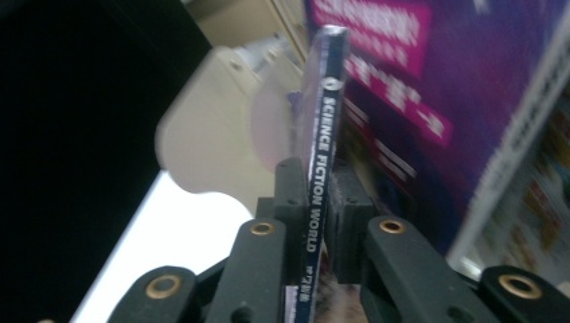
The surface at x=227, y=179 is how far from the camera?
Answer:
About 29.4 centimeters
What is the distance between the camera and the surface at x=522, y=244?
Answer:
About 13.8 centimeters
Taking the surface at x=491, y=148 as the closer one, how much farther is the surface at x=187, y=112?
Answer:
About 17.7 centimeters
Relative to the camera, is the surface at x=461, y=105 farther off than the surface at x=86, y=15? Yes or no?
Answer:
No
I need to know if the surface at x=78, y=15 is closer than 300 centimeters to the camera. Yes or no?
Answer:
Yes
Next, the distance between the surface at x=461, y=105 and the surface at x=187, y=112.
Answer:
About 22.3 centimeters
